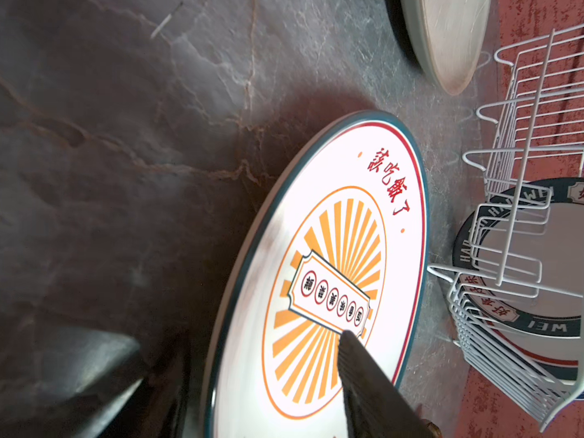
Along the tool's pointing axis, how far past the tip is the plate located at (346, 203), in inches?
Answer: 3 in
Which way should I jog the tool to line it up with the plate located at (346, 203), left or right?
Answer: Right
